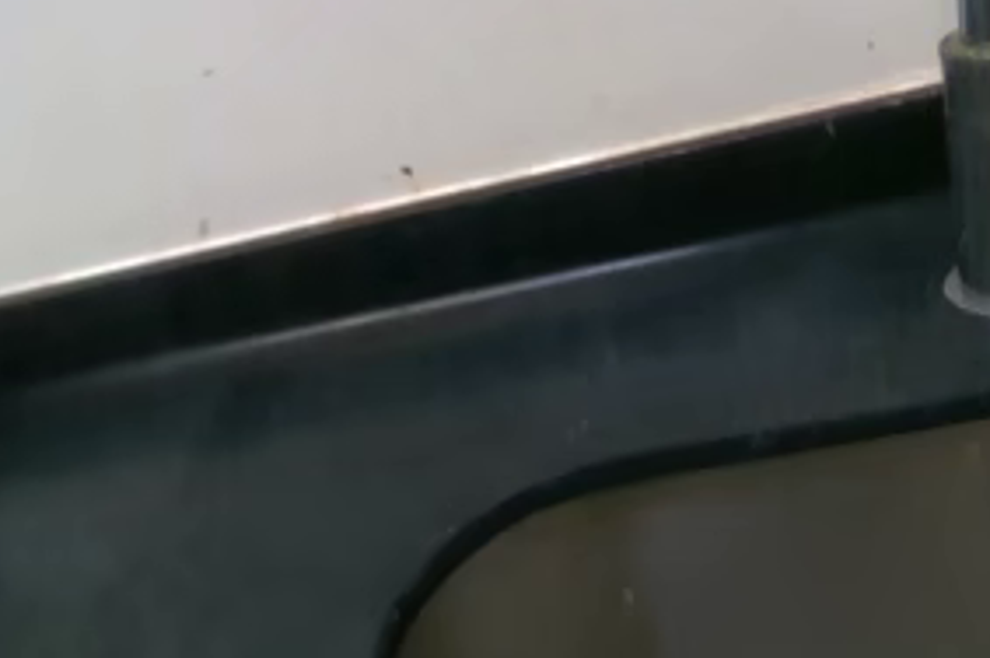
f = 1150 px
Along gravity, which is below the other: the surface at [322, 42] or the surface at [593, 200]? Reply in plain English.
The surface at [593, 200] is lower.
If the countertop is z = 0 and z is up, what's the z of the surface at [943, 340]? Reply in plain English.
It's 0.0 centimetres up.
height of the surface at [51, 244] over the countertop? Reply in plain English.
Its height is 6.4 centimetres.
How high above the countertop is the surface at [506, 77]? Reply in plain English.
It's 9.2 centimetres up.
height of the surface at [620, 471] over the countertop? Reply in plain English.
Its height is 0.0 centimetres.
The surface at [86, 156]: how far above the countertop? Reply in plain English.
Its height is 10.1 centimetres.
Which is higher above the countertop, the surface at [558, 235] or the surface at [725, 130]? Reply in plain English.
The surface at [725, 130] is higher.
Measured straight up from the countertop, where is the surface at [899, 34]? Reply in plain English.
It's 7.1 centimetres up.
